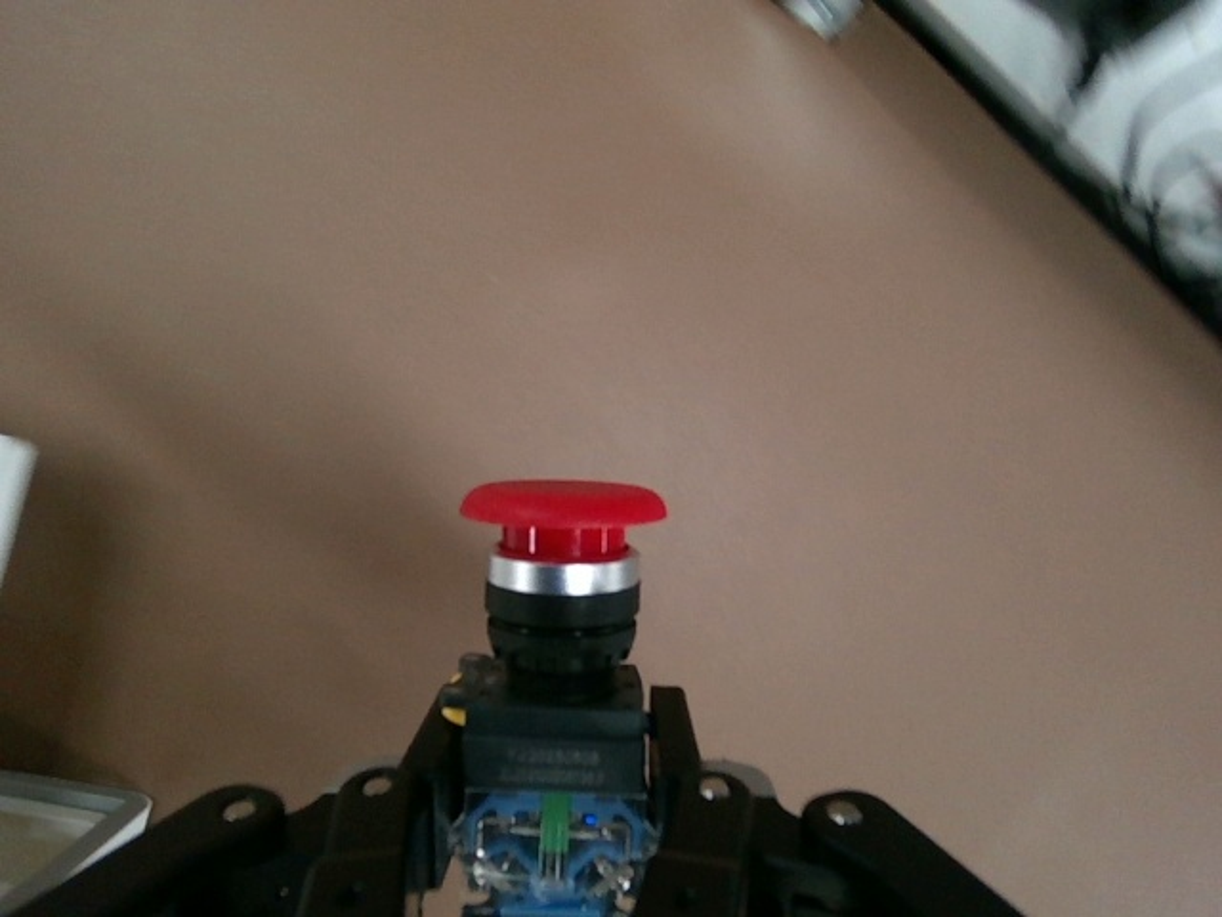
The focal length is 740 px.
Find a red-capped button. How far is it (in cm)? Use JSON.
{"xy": [554, 520], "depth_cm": 13.5}
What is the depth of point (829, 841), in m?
0.103
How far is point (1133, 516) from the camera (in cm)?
44.2
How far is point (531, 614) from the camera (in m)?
0.136
